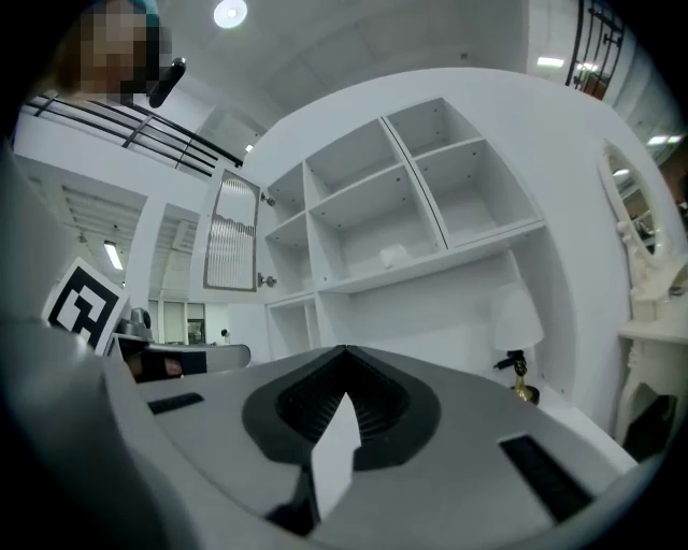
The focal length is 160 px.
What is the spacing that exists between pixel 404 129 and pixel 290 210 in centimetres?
78.3

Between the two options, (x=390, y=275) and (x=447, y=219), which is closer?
(x=390, y=275)

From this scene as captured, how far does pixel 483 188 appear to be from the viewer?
49.3cm

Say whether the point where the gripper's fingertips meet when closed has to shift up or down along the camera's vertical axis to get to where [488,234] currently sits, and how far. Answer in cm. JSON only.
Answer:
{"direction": "up", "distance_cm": 14.0}

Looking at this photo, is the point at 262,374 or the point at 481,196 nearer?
the point at 262,374

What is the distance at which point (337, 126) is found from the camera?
1.04 m

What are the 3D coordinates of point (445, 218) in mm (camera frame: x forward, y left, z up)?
(600, -416, 216)

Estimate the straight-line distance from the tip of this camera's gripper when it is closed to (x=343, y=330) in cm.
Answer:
52.9

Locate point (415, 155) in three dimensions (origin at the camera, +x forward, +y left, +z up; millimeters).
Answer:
(687, -353, 585)

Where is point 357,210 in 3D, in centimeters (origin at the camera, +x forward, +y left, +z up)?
(67.3, -5.0, 25.9)

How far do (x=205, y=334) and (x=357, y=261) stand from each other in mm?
7266

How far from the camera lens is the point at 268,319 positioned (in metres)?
0.63

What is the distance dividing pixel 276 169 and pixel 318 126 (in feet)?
1.83

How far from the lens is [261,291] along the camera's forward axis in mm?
650

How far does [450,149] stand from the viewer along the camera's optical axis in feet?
1.29

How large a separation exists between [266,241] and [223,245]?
0.737 feet

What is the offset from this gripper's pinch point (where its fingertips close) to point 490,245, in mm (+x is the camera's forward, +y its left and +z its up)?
(238, -391, 119)

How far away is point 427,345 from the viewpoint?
22.15 inches

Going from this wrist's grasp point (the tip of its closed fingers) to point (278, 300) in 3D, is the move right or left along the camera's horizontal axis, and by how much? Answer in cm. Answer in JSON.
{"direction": "left", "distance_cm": 26.6}

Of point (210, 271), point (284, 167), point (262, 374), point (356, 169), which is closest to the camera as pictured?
point (262, 374)

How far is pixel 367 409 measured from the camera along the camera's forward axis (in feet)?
0.26

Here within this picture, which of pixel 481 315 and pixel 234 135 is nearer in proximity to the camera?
pixel 481 315

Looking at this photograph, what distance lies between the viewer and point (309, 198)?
2.156 feet

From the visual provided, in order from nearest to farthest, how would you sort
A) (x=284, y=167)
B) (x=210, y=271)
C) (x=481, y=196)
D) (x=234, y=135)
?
(x=210, y=271) → (x=481, y=196) → (x=284, y=167) → (x=234, y=135)

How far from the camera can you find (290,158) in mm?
1246

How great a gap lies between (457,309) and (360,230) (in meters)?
0.55

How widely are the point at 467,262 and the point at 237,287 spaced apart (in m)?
0.88
